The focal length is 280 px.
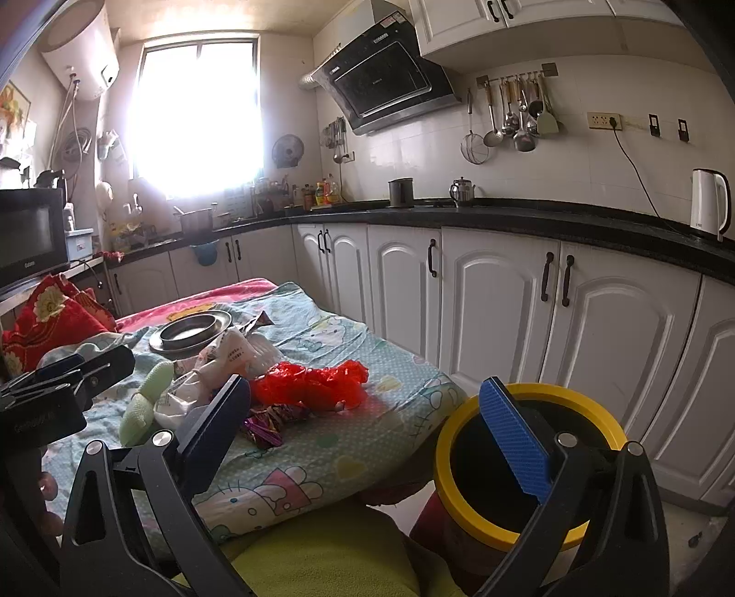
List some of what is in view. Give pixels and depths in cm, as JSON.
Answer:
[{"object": "yellow-rimmed bin", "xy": [565, 391], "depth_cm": 33.6}, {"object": "red plastic bag", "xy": [312, 386], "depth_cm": 28.4}]

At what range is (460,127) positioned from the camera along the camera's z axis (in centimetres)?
118.4

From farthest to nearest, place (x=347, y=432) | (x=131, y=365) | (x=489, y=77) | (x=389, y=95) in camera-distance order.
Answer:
(x=389, y=95) > (x=489, y=77) > (x=347, y=432) > (x=131, y=365)

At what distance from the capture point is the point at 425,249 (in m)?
0.928

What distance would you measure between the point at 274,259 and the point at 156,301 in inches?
32.51

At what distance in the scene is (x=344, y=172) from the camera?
2.101 meters

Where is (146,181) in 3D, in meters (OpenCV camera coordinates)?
(-1.644, -0.904, 1.490)

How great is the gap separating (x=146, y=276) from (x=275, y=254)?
0.865 metres

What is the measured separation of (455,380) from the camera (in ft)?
3.192

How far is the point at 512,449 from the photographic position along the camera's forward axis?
0.250 feet

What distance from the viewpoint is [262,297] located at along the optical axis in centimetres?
69.1

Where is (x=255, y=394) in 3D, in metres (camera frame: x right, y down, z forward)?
(-0.130, 0.110, 0.303)

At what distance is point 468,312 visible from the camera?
85.1 centimetres

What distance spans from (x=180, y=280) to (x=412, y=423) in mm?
1643

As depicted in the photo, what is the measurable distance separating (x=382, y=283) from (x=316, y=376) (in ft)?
2.975

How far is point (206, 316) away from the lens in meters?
0.561

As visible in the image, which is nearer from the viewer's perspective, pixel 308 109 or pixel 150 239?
pixel 150 239

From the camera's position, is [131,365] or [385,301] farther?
[385,301]
